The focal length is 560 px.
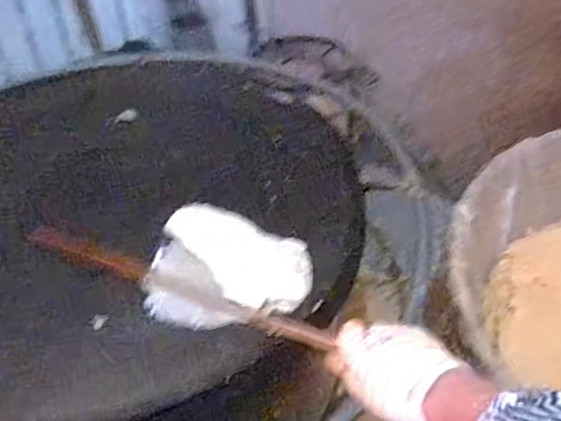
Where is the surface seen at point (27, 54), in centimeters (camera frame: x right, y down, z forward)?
(-73.8, -45.6, 163.8)

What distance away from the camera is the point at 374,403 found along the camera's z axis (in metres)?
0.450

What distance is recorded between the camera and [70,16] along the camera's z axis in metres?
1.714

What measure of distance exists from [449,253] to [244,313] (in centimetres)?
29.7

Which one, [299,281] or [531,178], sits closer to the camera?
[299,281]

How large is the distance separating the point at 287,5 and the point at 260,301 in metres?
1.235

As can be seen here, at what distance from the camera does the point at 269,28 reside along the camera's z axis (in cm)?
163.9

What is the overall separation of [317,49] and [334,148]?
0.688m

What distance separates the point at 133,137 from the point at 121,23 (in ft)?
3.721

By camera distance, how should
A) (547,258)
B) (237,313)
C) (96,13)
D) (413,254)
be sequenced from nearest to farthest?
1. (237,313)
2. (413,254)
3. (547,258)
4. (96,13)

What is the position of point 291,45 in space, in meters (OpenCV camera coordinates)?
(0.028, -0.423, 1.428)

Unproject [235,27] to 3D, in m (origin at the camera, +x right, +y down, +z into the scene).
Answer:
(-0.116, -0.471, 1.438)

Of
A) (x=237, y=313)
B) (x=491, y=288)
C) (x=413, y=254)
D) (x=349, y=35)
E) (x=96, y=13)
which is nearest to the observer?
(x=237, y=313)

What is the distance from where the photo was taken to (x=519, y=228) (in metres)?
0.959

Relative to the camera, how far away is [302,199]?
79.6 cm

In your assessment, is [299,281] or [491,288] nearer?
[299,281]

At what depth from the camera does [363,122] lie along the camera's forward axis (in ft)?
2.790

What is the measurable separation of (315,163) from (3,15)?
4.010 ft

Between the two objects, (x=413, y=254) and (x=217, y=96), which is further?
(x=217, y=96)

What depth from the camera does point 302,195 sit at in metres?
0.798

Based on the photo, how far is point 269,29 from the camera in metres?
1.637

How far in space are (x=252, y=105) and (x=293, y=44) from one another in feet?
2.002

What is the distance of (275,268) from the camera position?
1.930ft
